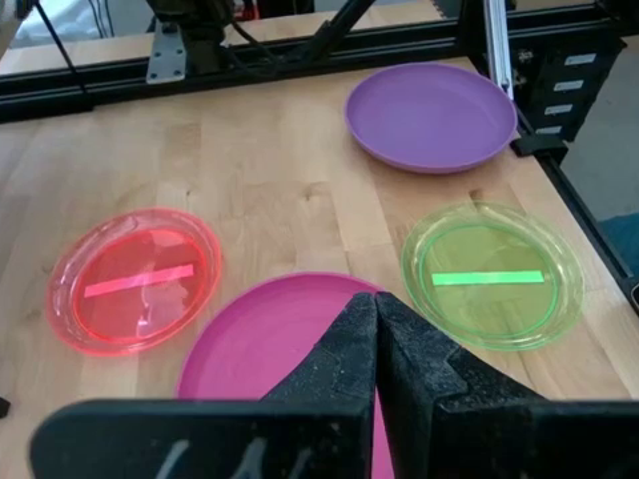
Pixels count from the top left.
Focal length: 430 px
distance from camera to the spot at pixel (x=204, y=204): 46.1 cm
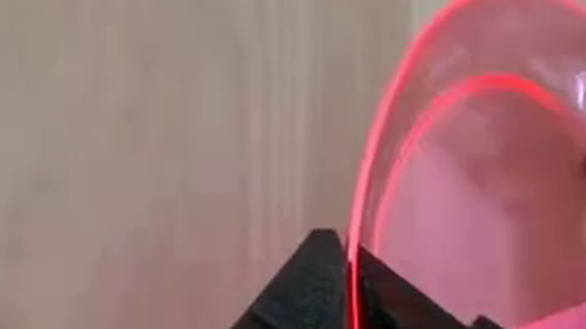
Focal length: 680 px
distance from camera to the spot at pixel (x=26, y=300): 17.5 cm
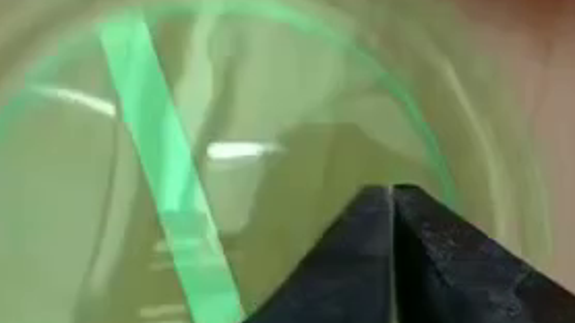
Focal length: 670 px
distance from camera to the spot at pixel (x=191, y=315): 15.9 cm
